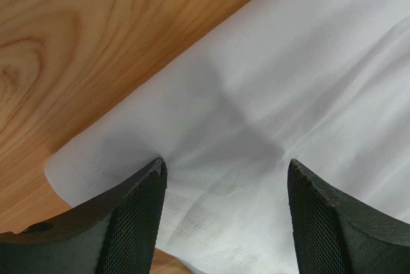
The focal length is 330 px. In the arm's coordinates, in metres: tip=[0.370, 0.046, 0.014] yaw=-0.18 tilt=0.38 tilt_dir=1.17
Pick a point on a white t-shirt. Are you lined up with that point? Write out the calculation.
White t-shirt: at (370, 93)
Where the gripper would land: (224, 161)
Offset right in the picture ≈ 0.064 m
Offset up in the picture ≈ 0.031 m
Picture right, in the arm's axes = (cos(yaw), sin(yaw)) = (cos(-0.18), sin(-0.18)) = (0.984, -0.179)
Picture up, in the arm's axes = (-sin(yaw), cos(yaw)) = (0.179, 0.984)
Move = offset right × picture right + offset up × picture up = 0.064 × (0.984, -0.179) + 0.031 × (0.179, 0.984) = (0.069, 0.019) m
Target = tip + move = (0.370, 0.046) + (0.069, 0.019) = (0.439, 0.065) m
Length of the move = √(0.069² + 0.019²) = 0.072 m
Lined up (within 0.02 m)? 0.072 ≥ 0.02, so no
